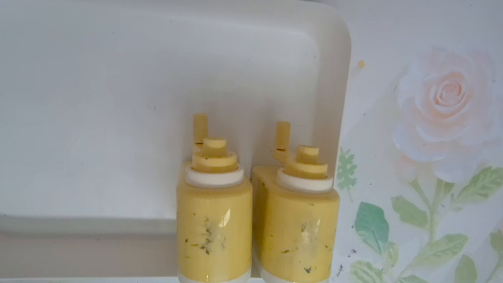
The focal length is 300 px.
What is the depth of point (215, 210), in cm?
16.5
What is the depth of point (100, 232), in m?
0.247
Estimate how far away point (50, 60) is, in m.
0.217
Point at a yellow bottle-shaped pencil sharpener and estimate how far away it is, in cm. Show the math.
Pixel: (213, 189)
Edges: (176, 204), (251, 204)
Size in pixels = 251 − 176 = 75 px
Actual size ≈ 4.3 cm
Distance from the camera = focal length × actual size / size in pixels = 300 × 4.3 / 75 = 17.2 cm
